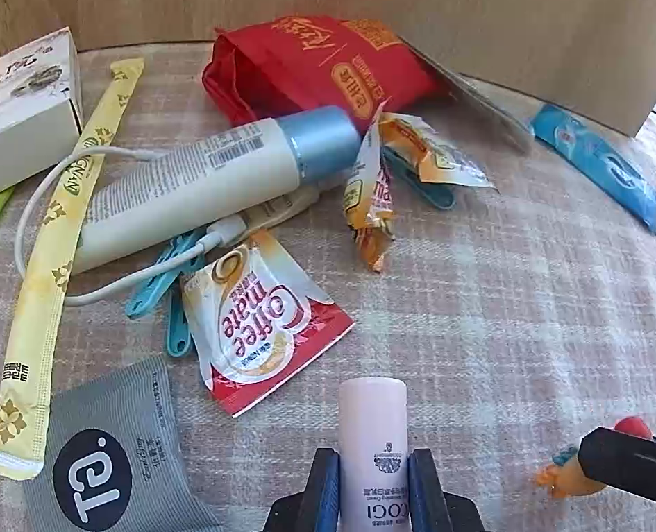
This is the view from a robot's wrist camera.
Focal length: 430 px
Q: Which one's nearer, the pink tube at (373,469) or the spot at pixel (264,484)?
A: The pink tube at (373,469) sits closer.
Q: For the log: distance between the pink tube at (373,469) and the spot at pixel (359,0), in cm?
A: Approximately 27.4cm.
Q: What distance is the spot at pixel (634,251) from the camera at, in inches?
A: 9.0in from the camera.
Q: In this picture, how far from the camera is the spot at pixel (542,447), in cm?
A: Approximately 15.4cm.
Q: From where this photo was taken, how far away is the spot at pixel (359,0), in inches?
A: It's roughly 9.7in from the lens.
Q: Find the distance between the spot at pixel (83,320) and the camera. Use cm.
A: I'd estimate 15.6cm.
